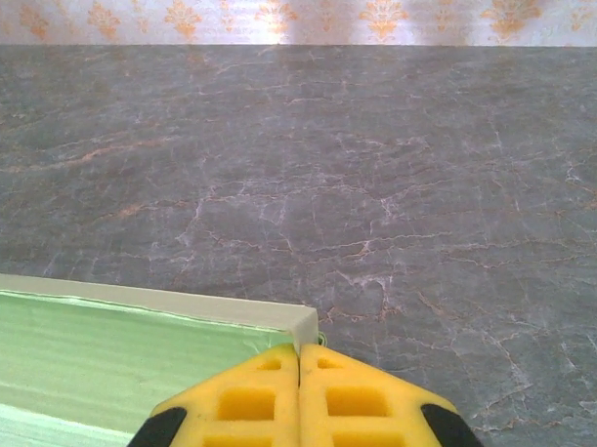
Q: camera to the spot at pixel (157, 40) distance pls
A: It's 58.2 cm away.
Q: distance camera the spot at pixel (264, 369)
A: That's 7.9 cm.
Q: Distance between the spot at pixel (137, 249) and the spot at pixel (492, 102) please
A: That's roughly 34.8 cm.
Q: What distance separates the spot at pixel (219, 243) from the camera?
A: The camera is 27.8 cm from the spot at pixel (219, 243).
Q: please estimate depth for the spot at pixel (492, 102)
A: Close to 36.7 cm.
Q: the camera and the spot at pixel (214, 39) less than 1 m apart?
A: Yes.
